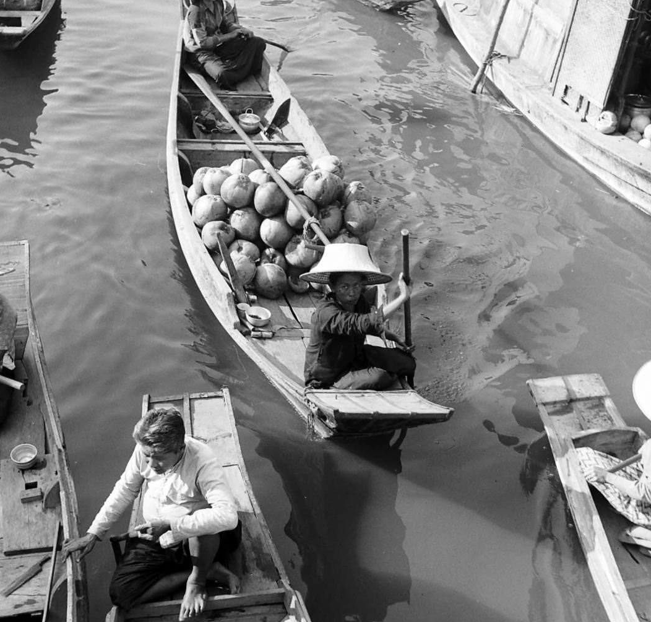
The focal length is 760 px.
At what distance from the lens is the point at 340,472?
230 inches

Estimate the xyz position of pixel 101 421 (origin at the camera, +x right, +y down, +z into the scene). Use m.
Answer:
(-1.82, 0.89, 6.20)

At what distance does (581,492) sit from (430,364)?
2.10 metres

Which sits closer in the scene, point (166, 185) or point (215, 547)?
point (215, 547)

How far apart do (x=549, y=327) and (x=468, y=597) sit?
315 cm

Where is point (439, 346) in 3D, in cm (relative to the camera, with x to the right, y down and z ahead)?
(104, 32, 695)

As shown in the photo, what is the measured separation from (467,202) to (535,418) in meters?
3.53

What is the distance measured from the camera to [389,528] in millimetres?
5439

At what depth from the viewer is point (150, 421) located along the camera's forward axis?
3.70m

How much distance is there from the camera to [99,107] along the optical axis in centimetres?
1071

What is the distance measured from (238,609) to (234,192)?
3.88 m

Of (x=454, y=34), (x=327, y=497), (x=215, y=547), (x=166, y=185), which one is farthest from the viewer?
(x=454, y=34)

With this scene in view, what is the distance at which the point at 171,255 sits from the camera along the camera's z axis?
8051mm

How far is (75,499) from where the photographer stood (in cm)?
446

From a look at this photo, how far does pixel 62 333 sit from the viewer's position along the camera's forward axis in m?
7.06

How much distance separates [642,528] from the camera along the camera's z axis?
4.63 m

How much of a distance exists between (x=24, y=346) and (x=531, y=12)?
28.8ft

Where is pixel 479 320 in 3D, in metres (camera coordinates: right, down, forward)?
(1.48, 0.10, 7.30)

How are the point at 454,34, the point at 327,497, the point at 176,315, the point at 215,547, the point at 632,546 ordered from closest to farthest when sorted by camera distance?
the point at 215,547 < the point at 632,546 < the point at 327,497 < the point at 176,315 < the point at 454,34

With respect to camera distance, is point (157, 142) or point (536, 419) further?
point (157, 142)

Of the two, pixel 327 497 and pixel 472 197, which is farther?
pixel 472 197

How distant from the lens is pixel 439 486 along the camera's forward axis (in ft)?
18.8

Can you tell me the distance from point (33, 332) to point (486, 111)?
301 inches
